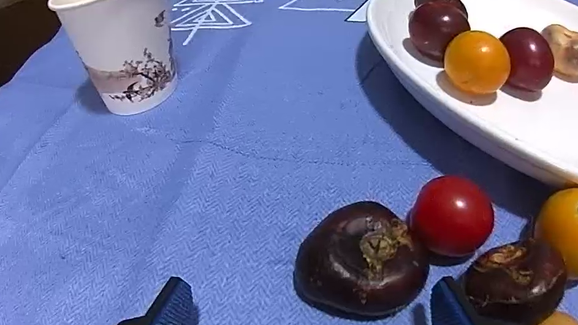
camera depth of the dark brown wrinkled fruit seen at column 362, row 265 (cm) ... 12.3
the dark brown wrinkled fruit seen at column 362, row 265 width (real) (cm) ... 4.3
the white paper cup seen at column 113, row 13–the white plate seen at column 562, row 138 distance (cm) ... 25.2
